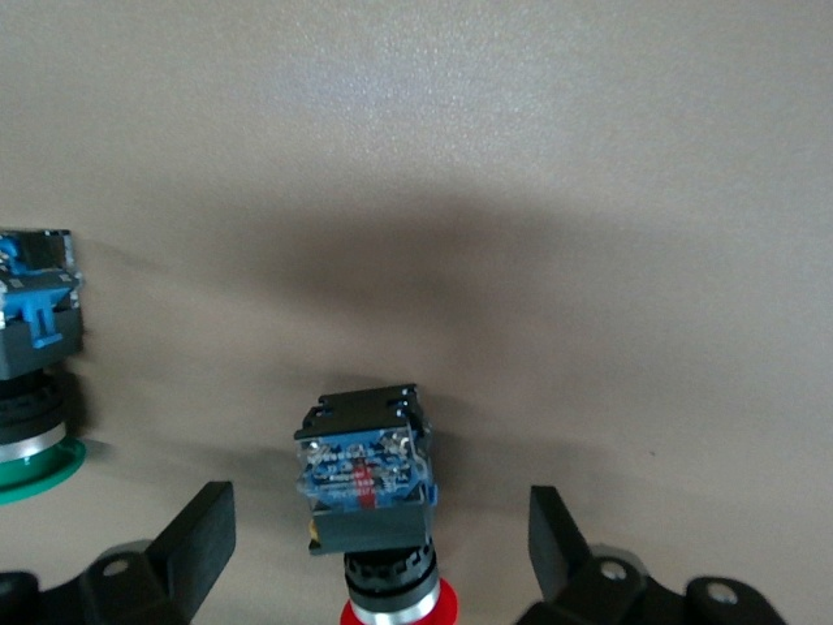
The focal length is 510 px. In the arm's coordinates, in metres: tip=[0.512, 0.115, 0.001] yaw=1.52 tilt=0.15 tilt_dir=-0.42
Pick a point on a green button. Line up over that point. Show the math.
Green button: pixel (29, 391)
Where the gripper would land: (386, 497)
Error right in the picture ≈ -0.103 m
Error up in the picture ≈ 0.041 m
Picture right, in the arm's axes = (cos(yaw), sin(yaw)) = (cos(1.52), sin(1.52)) = (0.051, 0.999)
Picture up, in the arm's axes = (-sin(yaw), cos(yaw)) = (-0.999, 0.051)
Move = error right × picture right + error up × picture up = -0.103 × (0.051, 0.999) + 0.041 × (-0.999, 0.051) = (-0.046, -0.101) m
Goal = tip + move = (0.512, 0.115) + (-0.046, -0.101) = (0.466, 0.014) m
Distance to move = √((-0.046)² + (-0.101)²) = 0.111 m
Already lined up (within 0.02 m)? 0.111 ≥ 0.02, so no
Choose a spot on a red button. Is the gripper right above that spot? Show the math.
Red button: pixel (371, 488)
Where the gripper would land: (386, 497)
Error right in the picture ≈ -0.002 m
Error up in the picture ≈ 0.018 m
Picture right, in the arm's axes = (cos(yaw), sin(yaw)) = (cos(1.52), sin(1.52)) = (0.051, 0.999)
Picture up, in the arm's axes = (-sin(yaw), cos(yaw)) = (-0.999, 0.051)
Move = error right × picture right + error up × picture up = -0.002 × (0.051, 0.999) + 0.018 × (-0.999, 0.051) = (-0.018, -0.001) m
Goal = tip + move = (0.512, 0.115) + (-0.018, -0.001) = (0.494, 0.114) m
Distance to move = √((-0.018)² + (-0.001)²) = 0.018 m
Lined up (within 0.02 m)? 0.018 < 0.02, so yes
